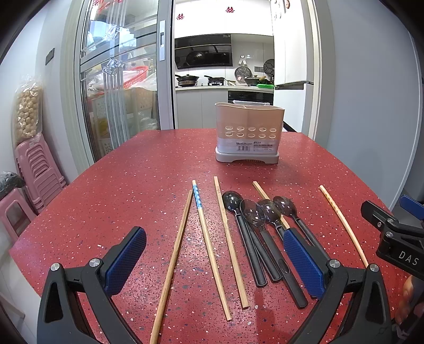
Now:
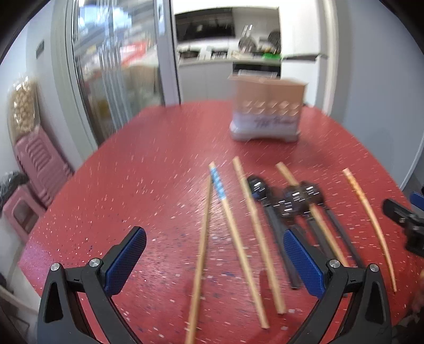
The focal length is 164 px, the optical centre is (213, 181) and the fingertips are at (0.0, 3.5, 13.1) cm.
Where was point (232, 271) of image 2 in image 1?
[201, 267]
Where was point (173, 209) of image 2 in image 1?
[157, 215]
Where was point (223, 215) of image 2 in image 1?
[199, 222]
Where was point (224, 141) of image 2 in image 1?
[209, 162]
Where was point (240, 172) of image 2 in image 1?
[218, 188]
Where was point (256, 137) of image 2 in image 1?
[238, 159]
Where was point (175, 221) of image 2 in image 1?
[157, 224]
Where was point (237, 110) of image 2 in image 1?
[220, 134]
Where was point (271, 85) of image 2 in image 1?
[251, 110]
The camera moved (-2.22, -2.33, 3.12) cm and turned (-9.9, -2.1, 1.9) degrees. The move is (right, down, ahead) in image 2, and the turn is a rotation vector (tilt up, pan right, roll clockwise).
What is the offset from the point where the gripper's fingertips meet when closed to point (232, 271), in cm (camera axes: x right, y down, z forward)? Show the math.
Match in image 1: (201, 267)
Lens distortion: large, but it mostly cancels out here
With the camera's turn undone = (201, 267) rotated by (9.9, 2.1, -1.9) degrees = (210, 234)
Shift in y = 234 - 271 = -37 px
Pixels from centre = 234 - 181 = 53 px
Depth = (focal length × move down - pixels from centre × move ahead) / shift = (164 × (-2.33) - 53 × 3.12) / (-37) = (-382.12 - 165.36) / (-37) = -547.48 / (-37) = 14.8 cm
Right of the camera ≈ 1.8 cm
Down from the camera ≈ 9.2 cm
Offset = (right, down, depth) - fingertips = (1.8, 9.2, 14.8) - (0.0, 3.5, 13.1) = (1.8, 5.7, 1.7) cm
Between the fingers? no
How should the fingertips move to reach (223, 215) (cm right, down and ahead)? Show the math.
Match in image 1: (199, 222)
Lens distortion: small
With the camera's turn undone = (199, 222) rotated by (9.9, 2.1, -1.9) degrees = (206, 193)
Shift in y = 193 - 215 = -22 px
Pixels from centre = 193 - 181 = 12 px
Depth = (focal length × move down - pixels from centre × move ahead) / shift = (164 × (-2.33) - 12 × 3.12) / (-22) = (-382.12 - 37.44) / (-22) = -419.56 / (-22) = 19.1 cm
Right of the camera ≈ 1.2 cm
Down from the camera ≈ 4.1 cm
Offset = (right, down, depth) - fingertips = (1.2, 4.1, 19.1) - (0.0, 3.5, 13.1) = (1.2, 0.6, 6.0) cm
Between the fingers? no
